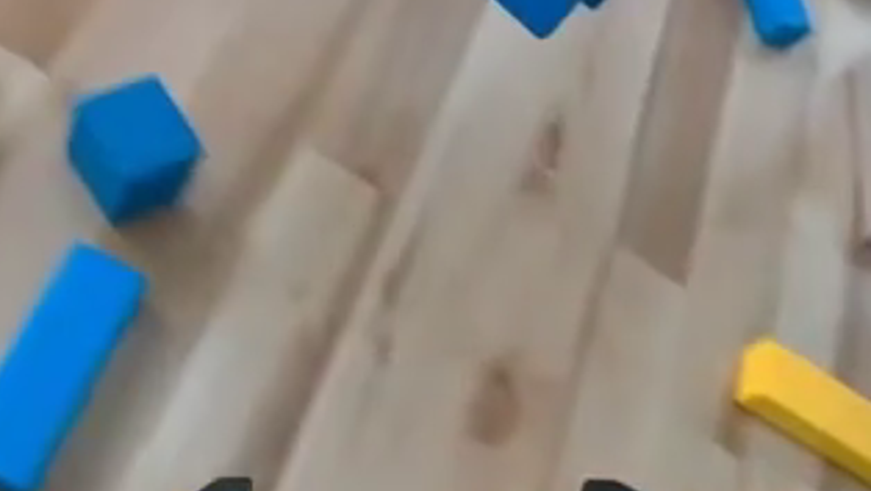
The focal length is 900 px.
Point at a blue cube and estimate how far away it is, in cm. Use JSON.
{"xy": [131, 148], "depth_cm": 27.6}
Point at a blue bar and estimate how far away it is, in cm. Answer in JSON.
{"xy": [51, 370], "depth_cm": 25.8}
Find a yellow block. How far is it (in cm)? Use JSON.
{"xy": [791, 392], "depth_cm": 37.7}
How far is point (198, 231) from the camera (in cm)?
30.8
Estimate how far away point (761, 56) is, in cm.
47.0
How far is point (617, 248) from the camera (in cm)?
38.4
